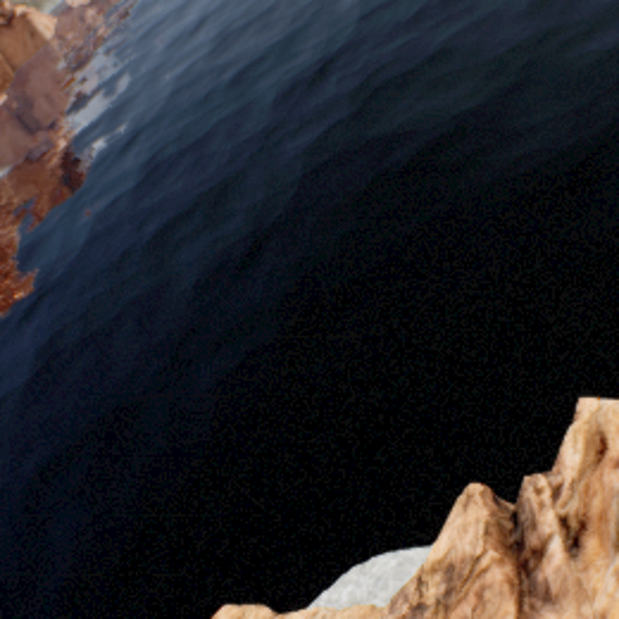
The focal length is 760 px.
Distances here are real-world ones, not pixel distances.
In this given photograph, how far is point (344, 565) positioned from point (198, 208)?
1278 inches

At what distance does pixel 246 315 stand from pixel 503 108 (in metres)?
19.0

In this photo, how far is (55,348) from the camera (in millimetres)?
51487

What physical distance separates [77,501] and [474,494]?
92.3 feet

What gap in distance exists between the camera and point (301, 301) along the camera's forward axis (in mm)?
41634

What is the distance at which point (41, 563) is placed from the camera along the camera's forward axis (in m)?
37.6

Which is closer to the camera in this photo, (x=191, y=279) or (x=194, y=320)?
(x=194, y=320)

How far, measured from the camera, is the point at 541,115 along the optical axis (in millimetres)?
42334

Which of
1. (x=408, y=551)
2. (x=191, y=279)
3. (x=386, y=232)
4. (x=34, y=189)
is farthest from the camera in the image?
(x=34, y=189)

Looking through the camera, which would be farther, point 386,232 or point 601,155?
point 386,232

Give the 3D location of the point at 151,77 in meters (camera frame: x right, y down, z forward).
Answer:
(-15.90, -23.16, 79.46)

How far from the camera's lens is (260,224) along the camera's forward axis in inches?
1936

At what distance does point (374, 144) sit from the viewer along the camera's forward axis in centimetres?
4891

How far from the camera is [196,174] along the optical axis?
2320 inches

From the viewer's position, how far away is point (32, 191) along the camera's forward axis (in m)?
74.3

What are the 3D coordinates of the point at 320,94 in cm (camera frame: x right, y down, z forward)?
(87, -1573, 5771)

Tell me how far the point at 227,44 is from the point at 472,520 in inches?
2657

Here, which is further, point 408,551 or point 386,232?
point 386,232

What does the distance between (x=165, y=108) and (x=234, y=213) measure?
954 inches

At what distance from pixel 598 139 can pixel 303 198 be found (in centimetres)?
1811

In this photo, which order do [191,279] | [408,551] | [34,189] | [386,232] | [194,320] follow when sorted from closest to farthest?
[408,551] → [386,232] → [194,320] → [191,279] → [34,189]

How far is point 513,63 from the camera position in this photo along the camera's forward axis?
4740 cm

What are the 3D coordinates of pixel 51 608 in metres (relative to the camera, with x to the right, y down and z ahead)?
(-12.07, 14.08, 35.06)
